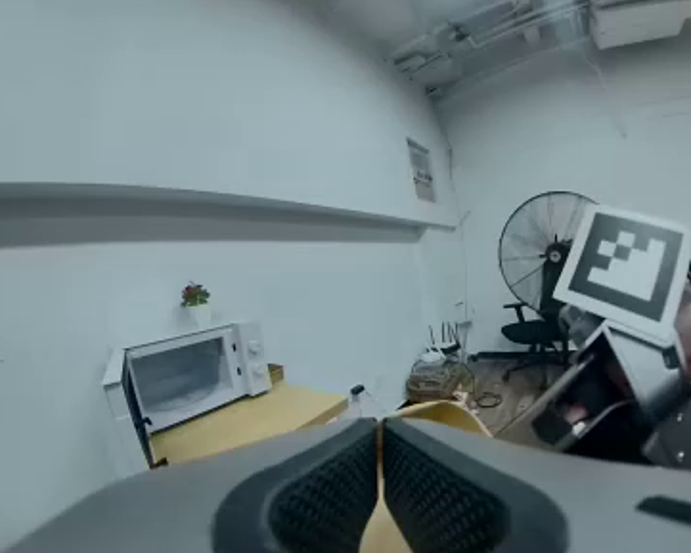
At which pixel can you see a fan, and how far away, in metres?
(544, 251), 1.620 metres

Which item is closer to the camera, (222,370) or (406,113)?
(222,370)

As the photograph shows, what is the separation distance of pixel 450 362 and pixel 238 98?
217.7cm

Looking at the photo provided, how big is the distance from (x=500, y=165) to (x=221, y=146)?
2682 millimetres

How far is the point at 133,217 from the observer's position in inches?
38.15

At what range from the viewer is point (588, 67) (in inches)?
74.83

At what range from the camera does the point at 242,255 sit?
51.15 inches

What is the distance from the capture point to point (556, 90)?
216.1 centimetres

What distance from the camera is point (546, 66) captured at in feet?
7.155

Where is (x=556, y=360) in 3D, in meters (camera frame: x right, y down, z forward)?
(1.826, 0.752, 2.094)

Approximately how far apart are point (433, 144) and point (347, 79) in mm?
1323

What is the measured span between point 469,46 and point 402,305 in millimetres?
2592

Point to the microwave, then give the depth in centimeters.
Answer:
(190, 376), 91.8 centimeters

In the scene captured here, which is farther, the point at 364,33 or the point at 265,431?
the point at 364,33

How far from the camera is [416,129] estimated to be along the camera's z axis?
2.539 meters

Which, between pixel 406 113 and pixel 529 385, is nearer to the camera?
pixel 529 385

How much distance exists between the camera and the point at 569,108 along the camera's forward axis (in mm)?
2105

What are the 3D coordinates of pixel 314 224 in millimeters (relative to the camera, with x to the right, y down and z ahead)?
(-178, -297, 1649)

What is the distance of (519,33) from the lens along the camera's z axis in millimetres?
2145
